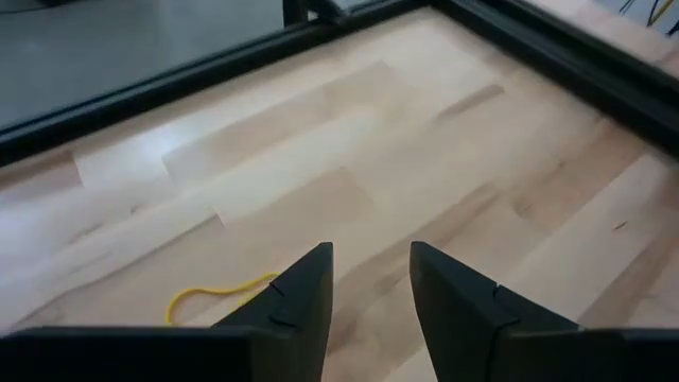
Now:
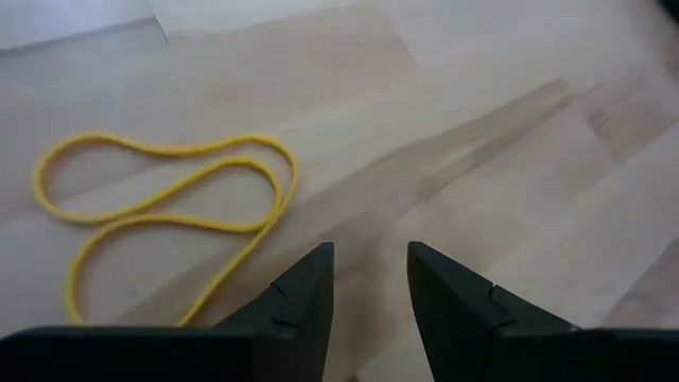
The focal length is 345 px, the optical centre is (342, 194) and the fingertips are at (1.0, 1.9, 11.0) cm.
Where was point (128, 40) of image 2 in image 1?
[206, 233]
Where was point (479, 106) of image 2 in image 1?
[423, 217]
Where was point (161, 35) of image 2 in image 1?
[221, 225]
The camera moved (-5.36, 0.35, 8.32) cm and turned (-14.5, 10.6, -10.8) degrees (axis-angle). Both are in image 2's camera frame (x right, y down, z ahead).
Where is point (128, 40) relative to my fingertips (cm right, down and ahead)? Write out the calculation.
Same point in image 1: (206, 233)
Lens distortion: small
Without the rotation = (206, 233) rotated by (14.5, -10.6, 10.8) degrees = (126, 109)
Shift in y = 109 − 40 = 69 px
Pixels from centre = 109 − 194 = -85 px
Depth = (focal length × move down − pixels from centre × move ahead) / shift = (345 × 0.35 − (-85) × 8.32) / 69 = (120.75 − (-707.2)) / 69 = 827.95 / 69 = 12.0 cm
Right of the camera = (x − centre x) × depth / focal length = (128 − 342) × 12.0 / 345 = -7.4 cm
Down from the camera = (y − centre y) × depth / focal length = (40 − 194) × 12.0 / 345 = -5.4 cm
Offset = (right, down, depth) − fingertips = (-7.4, -5.4, 12.0) − (1.0, 1.9, 11.0) = (-8.4, -7.3, 1.0) cm
Would closing now pinch that exact spot? no
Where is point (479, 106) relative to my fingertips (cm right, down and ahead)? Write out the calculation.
Same point in image 1: (423, 217)
Lens distortion: small
Without the rotation = (423, 217) rotated by (14.5, -10.6, 10.8) degrees = (361, 138)
Shift in x = 361 − 479 = -118 px
Pixels from centre = 361 − 342 = 19 px
Depth = (focal length × move right − pixels from centre × move ahead) / shift = (345 × (-5.36) − 19 × 8.32) / (-118) = (-1849.2 − 158.08) / (-118) = -2007.28 / (-118) = 17.0 cm
Right of the camera = (x − centre x) × depth / focal length = (479 − 342) × 17.0 / 345 = 6.8 cm
Down from the camera = (y − centre y) × depth / focal length = (106 − 194) × 17.0 / 345 = -4.3 cm
Offset = (right, down, depth) − fingertips = (6.8, -4.3, 17.0) − (1.0, 1.9, 11.0) = (5.8, -6.2, 6.0) cm
Would closing now pinch that exact spot? no
